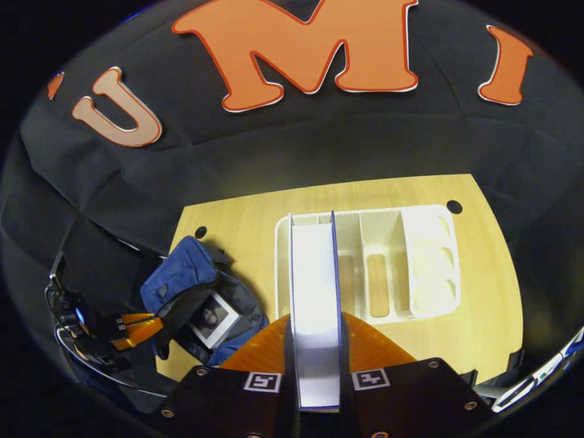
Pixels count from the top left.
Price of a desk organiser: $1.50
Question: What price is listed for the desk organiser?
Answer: The desk organiser is listed at $1.50.

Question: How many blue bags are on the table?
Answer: There is one blue bag on the table.

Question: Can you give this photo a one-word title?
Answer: Gripping

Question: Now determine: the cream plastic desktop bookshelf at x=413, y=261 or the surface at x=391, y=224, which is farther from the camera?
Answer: the surface at x=391, y=224

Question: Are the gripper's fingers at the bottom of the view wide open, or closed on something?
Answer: Closed on something

